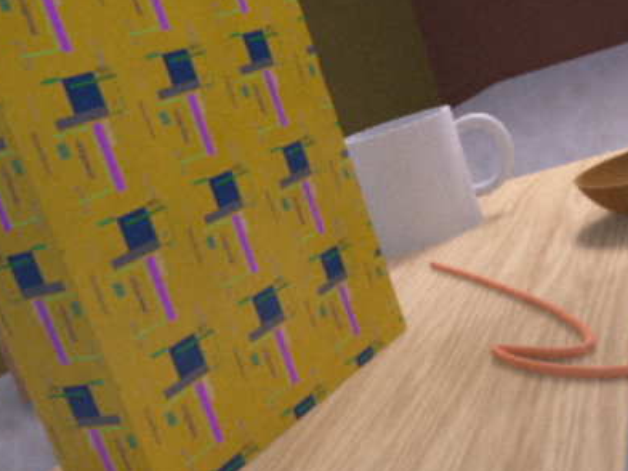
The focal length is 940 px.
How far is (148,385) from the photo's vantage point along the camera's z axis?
35.6 centimetres

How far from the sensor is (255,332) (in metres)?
0.407

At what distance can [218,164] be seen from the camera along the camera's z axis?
1.336 feet

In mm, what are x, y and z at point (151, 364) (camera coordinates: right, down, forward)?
(-62, 49, 359)

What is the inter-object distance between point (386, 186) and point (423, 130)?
4.8 cm

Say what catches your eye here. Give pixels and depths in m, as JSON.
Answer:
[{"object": "mug", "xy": [423, 178], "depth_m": 0.674}]

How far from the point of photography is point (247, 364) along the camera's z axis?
40.0cm

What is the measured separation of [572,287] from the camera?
472mm

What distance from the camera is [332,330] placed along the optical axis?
1.472 feet

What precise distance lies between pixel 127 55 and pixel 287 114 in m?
0.095

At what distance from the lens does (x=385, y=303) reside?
19.16 inches

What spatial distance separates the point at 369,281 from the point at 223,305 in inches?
4.22

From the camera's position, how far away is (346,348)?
45.5 centimetres

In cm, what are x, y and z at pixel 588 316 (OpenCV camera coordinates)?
(12.6, 3.7, 42.2)
